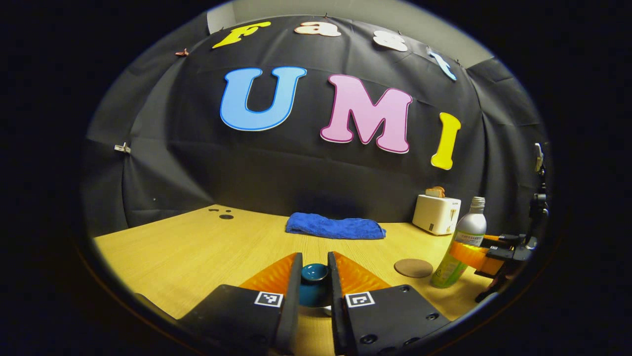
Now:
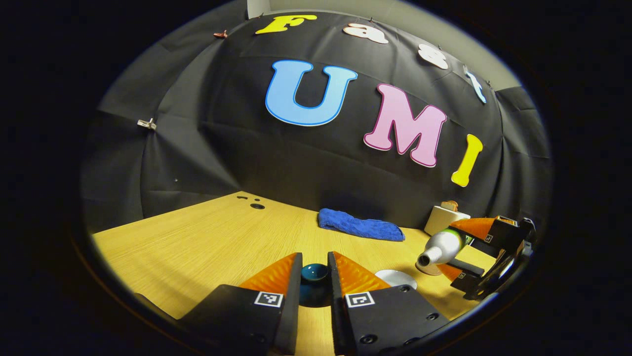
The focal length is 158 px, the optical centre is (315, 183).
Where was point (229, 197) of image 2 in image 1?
[201, 210]
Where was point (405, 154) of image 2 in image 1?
[370, 143]
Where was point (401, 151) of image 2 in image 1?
[365, 141]
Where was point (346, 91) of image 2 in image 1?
[296, 89]
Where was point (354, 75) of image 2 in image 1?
[303, 71]
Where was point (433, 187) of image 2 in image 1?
[412, 175]
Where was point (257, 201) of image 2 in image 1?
[228, 212]
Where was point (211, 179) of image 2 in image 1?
[185, 196]
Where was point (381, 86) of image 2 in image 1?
[332, 77]
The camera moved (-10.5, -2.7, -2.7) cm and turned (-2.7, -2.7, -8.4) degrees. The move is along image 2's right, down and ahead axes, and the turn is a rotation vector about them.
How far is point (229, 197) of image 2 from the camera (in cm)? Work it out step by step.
In image 1: (201, 210)
Lens distortion: too large to triangulate
Depth ≈ 57.1 cm
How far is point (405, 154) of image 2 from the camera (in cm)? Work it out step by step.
In image 1: (370, 143)
Lens distortion: too large to triangulate
Depth ≈ 55.6 cm
